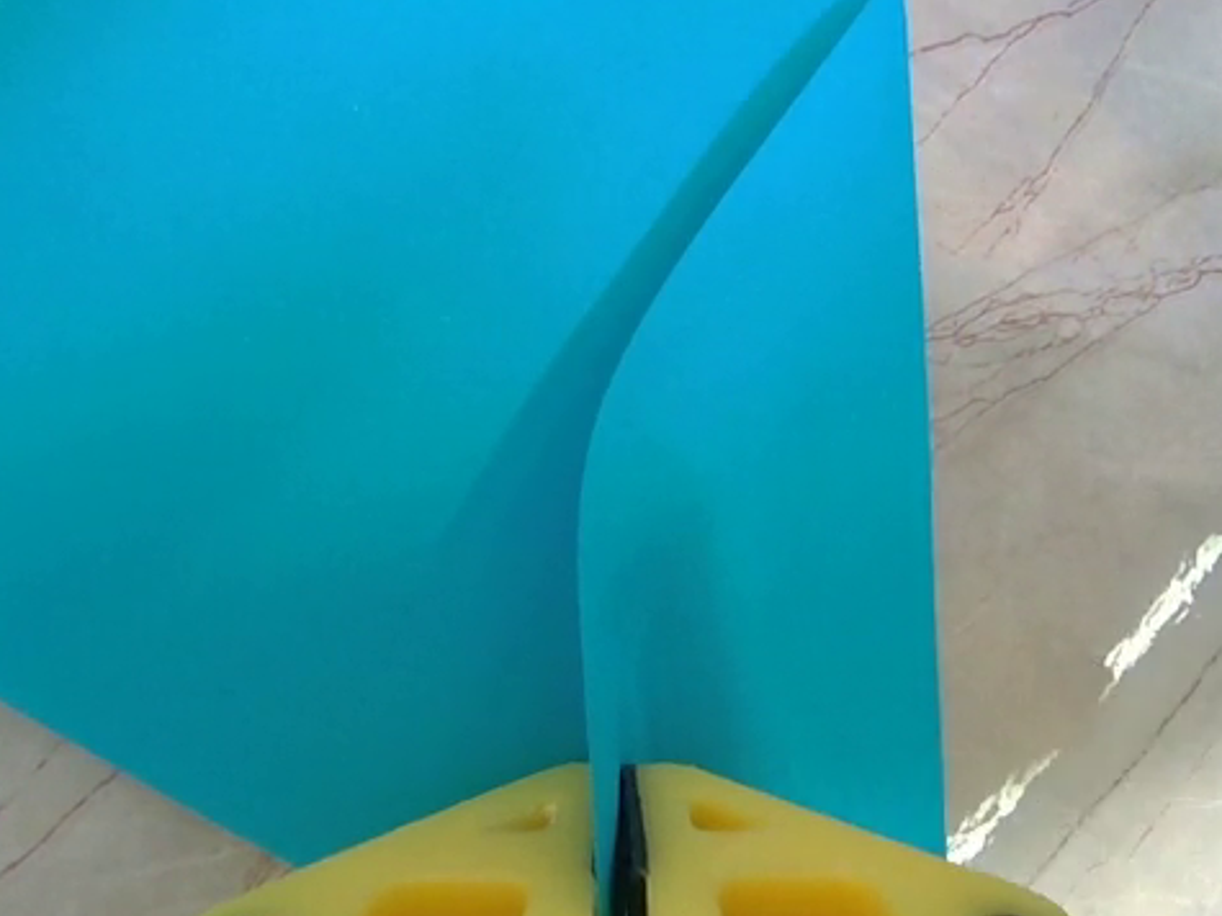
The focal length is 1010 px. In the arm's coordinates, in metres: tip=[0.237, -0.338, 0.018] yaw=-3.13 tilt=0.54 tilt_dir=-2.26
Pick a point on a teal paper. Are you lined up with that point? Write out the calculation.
Teal paper: at (250, 153)
Spot straight below the gripper: (612, 807)
Gap right in the image ~ -0.030 m
Gap up in the image ~ 0.058 m
Image right, in the arm's axes = (cos(yaw), sin(yaw)) = (cos(-3.13), sin(-3.13)) = (-1.000, -0.012)
Image up, in the arm's axes = (-sin(yaw), cos(yaw)) = (0.012, -1.000)
Move = gap right * image right + gap up * image up = -0.030 * (-1.000, -0.012) + 0.058 * (0.012, -1.000) = (0.031, -0.058) m
New position = tip + move = (0.237, -0.338) + (0.031, -0.058) = (0.268, -0.396) m
Distance to move = sqrt(0.031**2 + (-0.058)**2) = 0.066 m
Lined up (within 0.02 m)? 0.066 >= 0.02, so no
